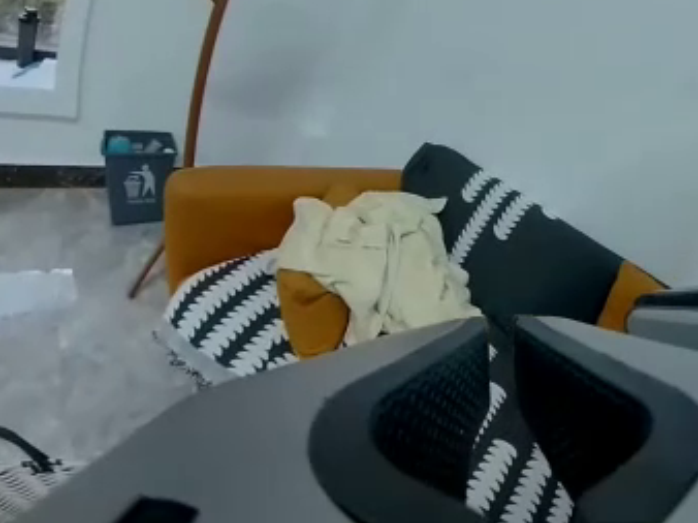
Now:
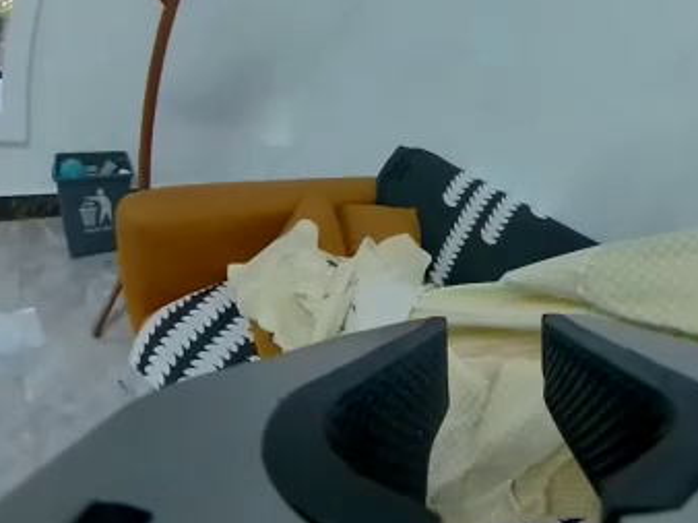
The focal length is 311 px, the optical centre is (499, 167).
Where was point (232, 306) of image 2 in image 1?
[262, 275]
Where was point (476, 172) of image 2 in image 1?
[493, 171]
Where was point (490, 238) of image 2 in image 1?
[502, 234]
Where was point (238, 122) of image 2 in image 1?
[277, 111]
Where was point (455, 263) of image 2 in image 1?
[468, 255]
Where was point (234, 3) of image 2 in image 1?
[277, 0]
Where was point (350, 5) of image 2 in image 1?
[386, 6]
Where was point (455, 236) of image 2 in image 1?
[470, 229]
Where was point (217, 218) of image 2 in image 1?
[256, 196]
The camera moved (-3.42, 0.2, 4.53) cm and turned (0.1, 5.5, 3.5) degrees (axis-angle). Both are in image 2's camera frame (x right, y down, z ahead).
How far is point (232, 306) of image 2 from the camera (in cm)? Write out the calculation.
Match in image 1: (262, 275)
Lens distortion: too large to triangulate
Estimated depth ≈ 39.8 cm
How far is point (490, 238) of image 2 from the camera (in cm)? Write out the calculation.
Match in image 1: (502, 234)
Lens distortion: small
Without the rotation = (502, 234) rotated by (-0.1, -5.5, -3.5) degrees = (476, 235)
Parallax in x = 476 - 490 = -14 px
Pixels from centre = 476 - 499 = -23 px
Depth = (focal length · move right - pixels from centre · move ahead) / parallax = (311 · (-3.42) - (-23) · 4.53) / (-14) = (-1063.62 - (-104.19)) / (-14) = -959.43 / (-14) = 68.5 cm
